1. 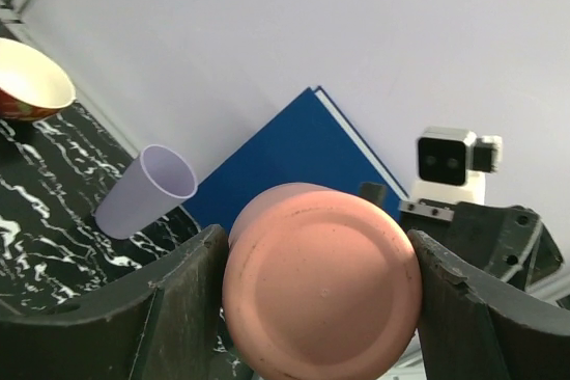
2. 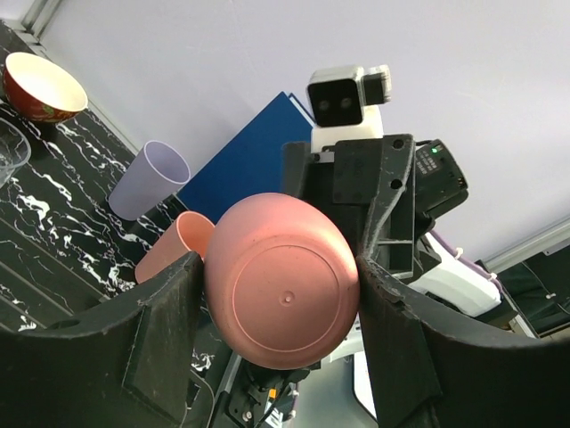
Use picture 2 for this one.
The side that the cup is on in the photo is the left.
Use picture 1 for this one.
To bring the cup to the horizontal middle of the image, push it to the right.
